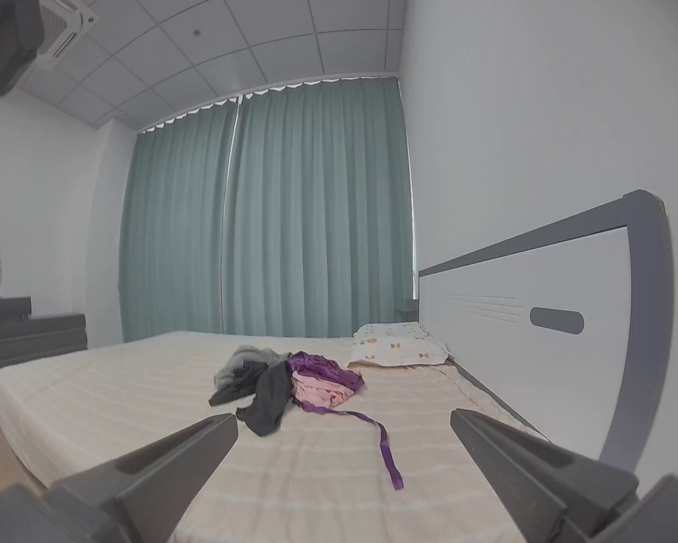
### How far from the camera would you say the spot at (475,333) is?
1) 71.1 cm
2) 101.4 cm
1

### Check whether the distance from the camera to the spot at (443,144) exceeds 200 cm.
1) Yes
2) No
2

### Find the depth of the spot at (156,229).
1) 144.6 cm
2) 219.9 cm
2

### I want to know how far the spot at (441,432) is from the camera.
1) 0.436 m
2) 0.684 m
1

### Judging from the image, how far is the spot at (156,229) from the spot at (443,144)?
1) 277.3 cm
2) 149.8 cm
1

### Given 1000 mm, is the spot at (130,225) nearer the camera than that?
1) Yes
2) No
2

